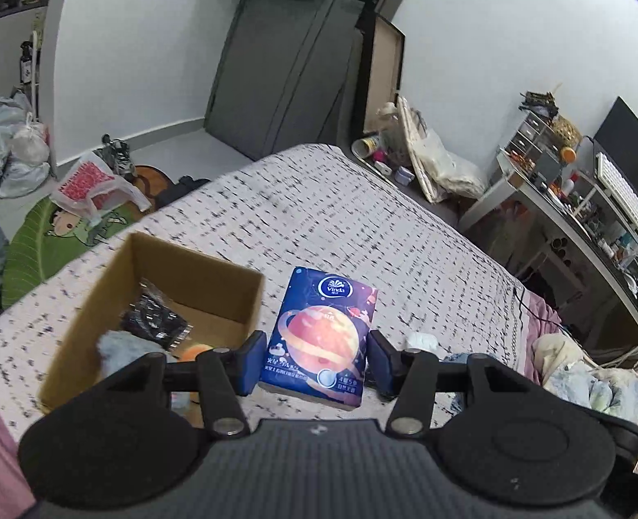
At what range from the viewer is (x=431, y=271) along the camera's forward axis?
1.891 ft

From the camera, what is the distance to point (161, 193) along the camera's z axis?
3.429 ft

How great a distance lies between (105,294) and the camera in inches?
9.50

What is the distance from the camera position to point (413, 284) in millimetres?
526

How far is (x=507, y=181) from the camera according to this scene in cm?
65.1

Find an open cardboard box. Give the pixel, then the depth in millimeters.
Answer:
(88, 302), 210 millimeters

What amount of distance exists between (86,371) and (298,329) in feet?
0.77

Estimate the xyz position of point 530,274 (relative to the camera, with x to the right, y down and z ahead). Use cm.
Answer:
(81.2, 5.3, 96.8)

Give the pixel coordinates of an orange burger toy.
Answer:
(193, 352)

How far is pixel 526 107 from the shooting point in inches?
31.26

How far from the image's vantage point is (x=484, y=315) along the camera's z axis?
534mm

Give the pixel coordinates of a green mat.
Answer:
[43, 237]

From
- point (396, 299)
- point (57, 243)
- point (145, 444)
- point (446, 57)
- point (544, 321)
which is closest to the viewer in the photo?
point (145, 444)

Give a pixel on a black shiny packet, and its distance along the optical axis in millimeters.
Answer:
[156, 316], 291 millimeters

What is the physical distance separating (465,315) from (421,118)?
714 millimetres

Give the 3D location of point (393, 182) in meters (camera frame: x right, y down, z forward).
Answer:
(0.230, -0.238, 0.898)

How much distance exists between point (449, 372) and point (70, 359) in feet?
0.90

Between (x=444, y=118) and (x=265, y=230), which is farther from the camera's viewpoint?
(x=444, y=118)

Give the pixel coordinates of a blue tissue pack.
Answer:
[322,335]

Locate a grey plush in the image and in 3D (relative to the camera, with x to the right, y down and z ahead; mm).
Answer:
(120,347), at (-174, 76, 217)

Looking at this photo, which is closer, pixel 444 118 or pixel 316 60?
pixel 444 118

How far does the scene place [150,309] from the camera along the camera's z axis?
29.0 centimetres

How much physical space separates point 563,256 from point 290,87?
4.558 feet
